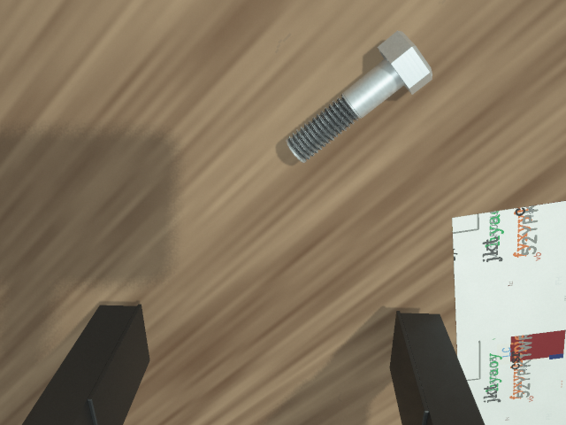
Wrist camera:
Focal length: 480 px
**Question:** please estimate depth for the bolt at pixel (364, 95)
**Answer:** Around 113 mm

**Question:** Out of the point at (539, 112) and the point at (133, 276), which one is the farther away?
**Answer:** The point at (133, 276)

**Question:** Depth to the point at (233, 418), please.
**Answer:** Around 174 mm

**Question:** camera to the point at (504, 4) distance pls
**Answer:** Around 113 mm

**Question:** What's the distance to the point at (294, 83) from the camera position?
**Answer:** Around 122 mm

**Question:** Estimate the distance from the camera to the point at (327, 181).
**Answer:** Around 133 mm

